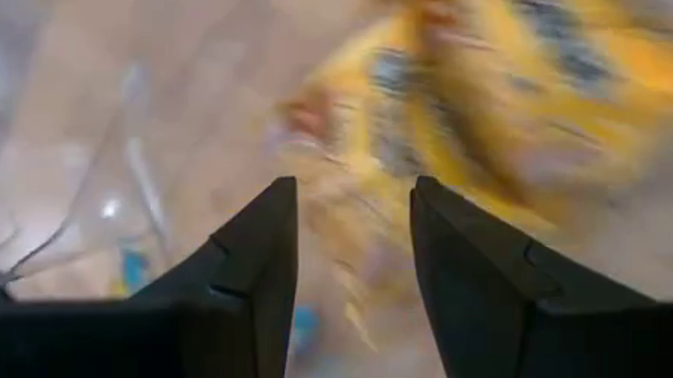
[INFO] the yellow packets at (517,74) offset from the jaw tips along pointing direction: 0.087 metres
